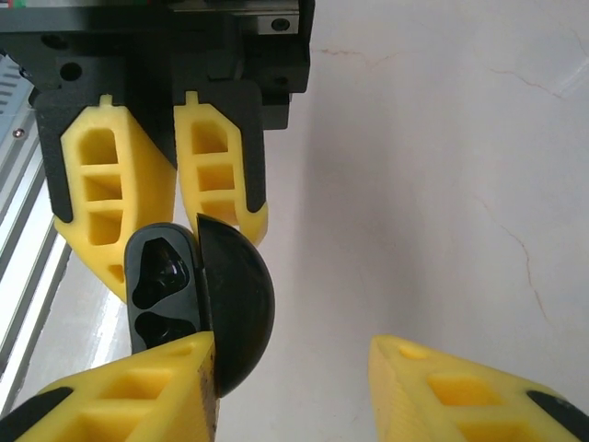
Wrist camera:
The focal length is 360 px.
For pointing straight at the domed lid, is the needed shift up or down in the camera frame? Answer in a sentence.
To be aimed dead at the domed lid, I should move in my camera view up.
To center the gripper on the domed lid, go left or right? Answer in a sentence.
Relative to my fingers, the domed lid is on my left.
